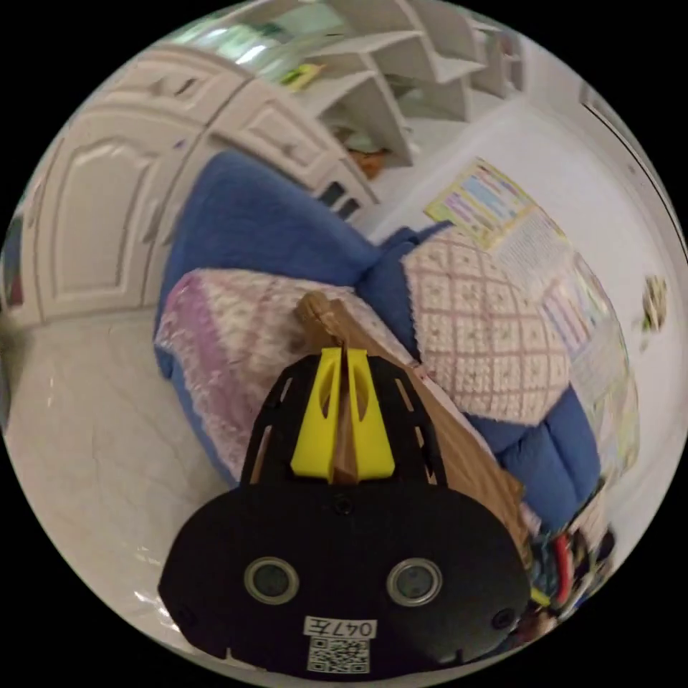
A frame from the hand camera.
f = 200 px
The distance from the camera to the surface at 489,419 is 1068 millimeters.
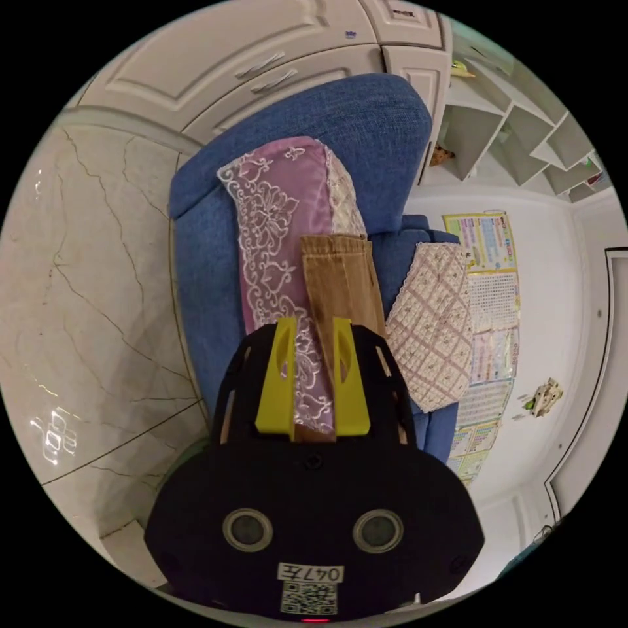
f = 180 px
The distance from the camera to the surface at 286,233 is 357 millimeters.
